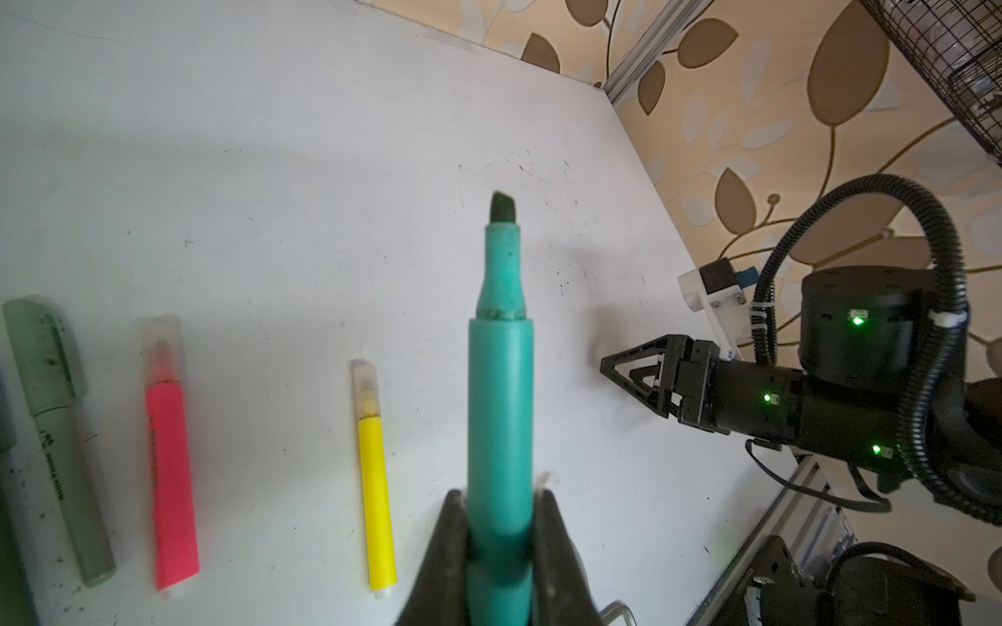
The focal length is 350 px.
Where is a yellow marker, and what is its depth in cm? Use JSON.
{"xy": [363, 370], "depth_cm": 25.3}
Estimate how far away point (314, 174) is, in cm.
30.1
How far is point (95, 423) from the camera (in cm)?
18.1
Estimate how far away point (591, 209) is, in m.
0.504
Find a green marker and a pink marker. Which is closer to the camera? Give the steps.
Green marker: pixel (499, 498), depth ~ 7.3 cm
Pink marker: pixel (162, 329), depth ~ 20.9 cm
Compare the depths: 7.3 < 20.9
Closer to the camera: green marker
